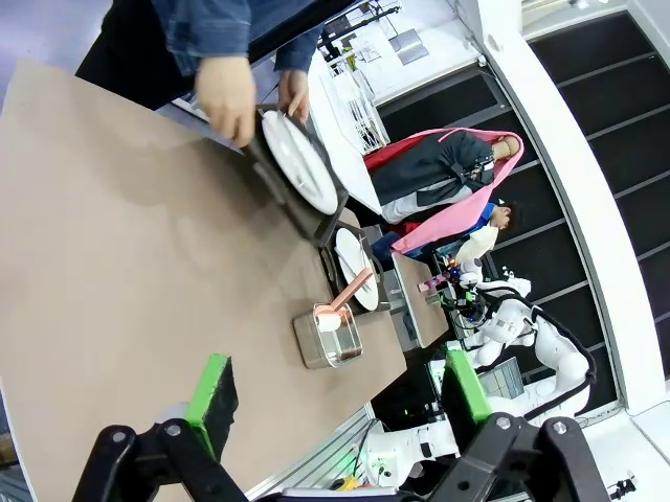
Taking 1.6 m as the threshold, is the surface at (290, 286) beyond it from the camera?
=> No.
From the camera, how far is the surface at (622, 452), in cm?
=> 270.4 cm.
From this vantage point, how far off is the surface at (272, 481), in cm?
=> 67.3 cm.
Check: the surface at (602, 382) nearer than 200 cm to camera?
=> No.
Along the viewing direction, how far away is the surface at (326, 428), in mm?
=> 670 mm.
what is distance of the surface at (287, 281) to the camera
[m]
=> 0.755 m.
